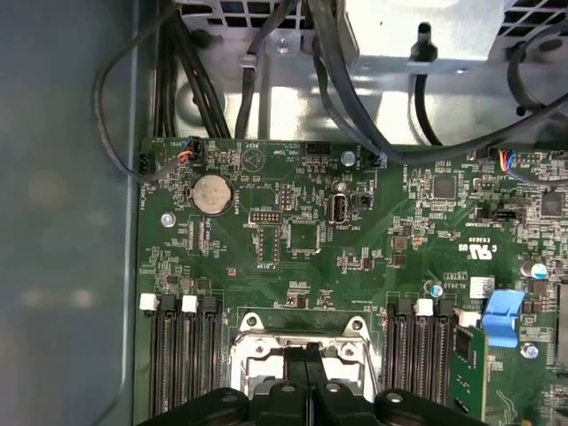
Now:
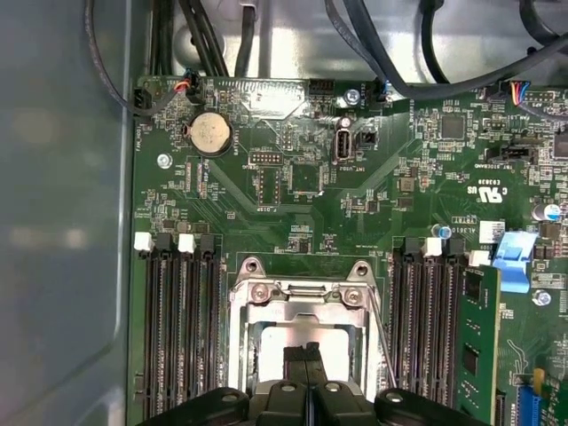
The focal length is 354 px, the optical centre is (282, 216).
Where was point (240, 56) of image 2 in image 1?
[241, 115]
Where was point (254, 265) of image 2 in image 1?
[254, 320]
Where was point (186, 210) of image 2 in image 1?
[189, 267]
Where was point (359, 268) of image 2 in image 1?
[355, 322]
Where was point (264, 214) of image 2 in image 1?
[264, 271]
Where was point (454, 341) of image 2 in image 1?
[446, 393]
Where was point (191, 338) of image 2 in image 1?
[193, 392]
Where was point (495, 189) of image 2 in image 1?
[485, 246]
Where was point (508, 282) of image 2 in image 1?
[498, 337]
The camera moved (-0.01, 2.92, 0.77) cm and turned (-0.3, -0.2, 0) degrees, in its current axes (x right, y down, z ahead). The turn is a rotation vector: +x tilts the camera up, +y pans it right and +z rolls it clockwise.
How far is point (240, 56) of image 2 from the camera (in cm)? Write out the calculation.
Match in image 1: (241, 115)
Lens distortion: small
Corrected for the turn = (241, 115) rotated by (0.3, 0.2, 0) degrees = (242, 113)
Disparity in y = 113 − 56 = 57 px
Pixels from centre = 113 − 216 = -103 px
Depth = (focal length × move down − pixels from centre × move ahead) ÷ disparity = (354 × 2.92 − (-103) × 0.77) ÷ 57 = (1033.68 − (-79.31)) ÷ 57 = 1112.99 ÷ 57 = 19.5 cm
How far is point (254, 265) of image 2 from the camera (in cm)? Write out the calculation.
Match in image 1: (254, 320)
Lens distortion: small
Corrected for the turn = (254, 320) rotated by (0.3, 0.2, 0) degrees = (255, 318)
Disparity in y = 318 − 265 = 53 px
Pixels from centre = 318 − 216 = 102 px
Depth = (focal length × move down − pixels from centre × move ahead) ÷ disparity = (354 × 2.92 − 102 × 0.77) ÷ 53 = (1033.68 − 78.54) ÷ 53 = 955.14 ÷ 53 = 18.0 cm
